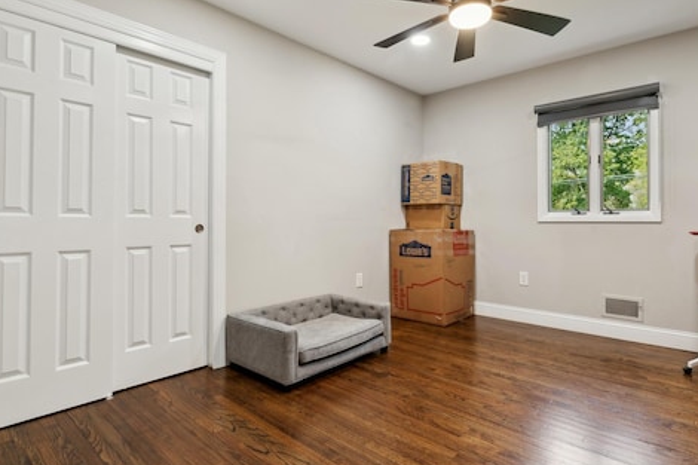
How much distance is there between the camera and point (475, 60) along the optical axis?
3.69 m

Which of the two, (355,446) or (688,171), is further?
(688,171)

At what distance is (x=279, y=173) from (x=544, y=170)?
2.61m

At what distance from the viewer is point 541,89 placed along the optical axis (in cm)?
385

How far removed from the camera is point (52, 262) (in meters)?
2.17

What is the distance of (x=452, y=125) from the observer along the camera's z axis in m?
4.54

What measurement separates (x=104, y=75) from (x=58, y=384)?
5.77 feet

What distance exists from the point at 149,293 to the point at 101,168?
818 mm

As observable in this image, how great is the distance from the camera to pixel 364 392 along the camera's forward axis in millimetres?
2410

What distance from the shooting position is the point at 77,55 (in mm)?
2244

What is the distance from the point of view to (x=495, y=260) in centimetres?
422

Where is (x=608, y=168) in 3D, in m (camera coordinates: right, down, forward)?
(2.40, -0.59, 3.52)

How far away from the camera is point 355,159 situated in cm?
395

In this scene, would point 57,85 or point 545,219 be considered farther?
point 545,219

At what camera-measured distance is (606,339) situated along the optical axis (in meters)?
3.41

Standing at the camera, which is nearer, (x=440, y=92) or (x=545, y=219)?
(x=545, y=219)

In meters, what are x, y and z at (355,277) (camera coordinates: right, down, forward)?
(0.08, 0.45, 3.97)

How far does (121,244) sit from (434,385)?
214cm

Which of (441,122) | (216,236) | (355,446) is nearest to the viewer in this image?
(355,446)

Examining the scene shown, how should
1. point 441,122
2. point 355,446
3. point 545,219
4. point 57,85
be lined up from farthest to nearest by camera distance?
1. point 441,122
2. point 545,219
3. point 57,85
4. point 355,446

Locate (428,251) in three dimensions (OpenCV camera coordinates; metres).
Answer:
(0.83, 0.20, 4.00)

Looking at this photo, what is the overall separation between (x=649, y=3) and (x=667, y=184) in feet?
4.65

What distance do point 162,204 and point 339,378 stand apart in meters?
1.65
